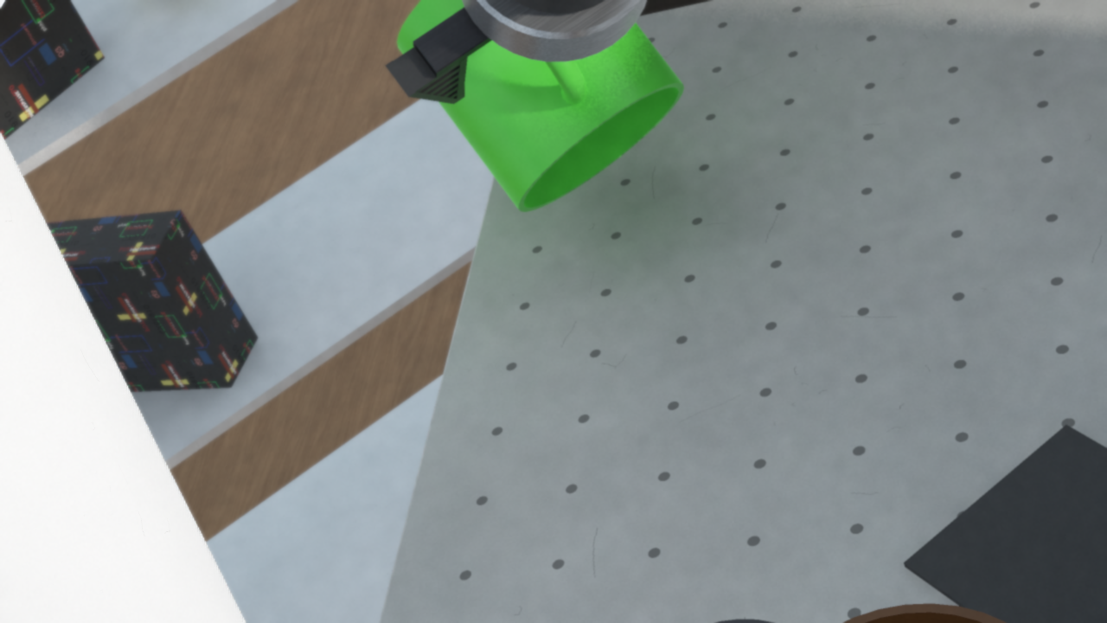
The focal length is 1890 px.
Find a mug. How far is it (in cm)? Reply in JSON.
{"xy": [553, 108], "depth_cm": 77.8}
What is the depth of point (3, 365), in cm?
33.1
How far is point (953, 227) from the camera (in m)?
0.78
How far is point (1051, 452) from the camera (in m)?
0.67
